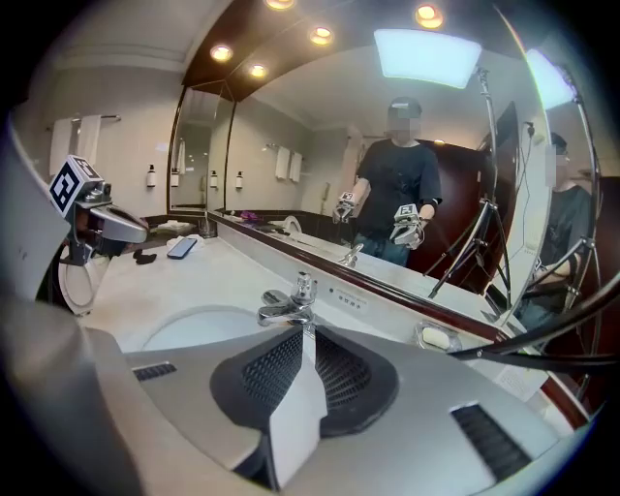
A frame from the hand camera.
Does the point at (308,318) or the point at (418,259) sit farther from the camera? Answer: The point at (418,259)
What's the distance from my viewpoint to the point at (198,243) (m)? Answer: About 0.592 m
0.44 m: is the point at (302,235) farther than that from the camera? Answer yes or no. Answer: Yes
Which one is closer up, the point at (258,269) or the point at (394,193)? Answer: The point at (258,269)
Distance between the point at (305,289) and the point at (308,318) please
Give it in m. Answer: About 0.083 m
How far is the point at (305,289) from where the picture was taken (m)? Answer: About 0.294 m
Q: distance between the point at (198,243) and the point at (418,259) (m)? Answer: About 1.583 m
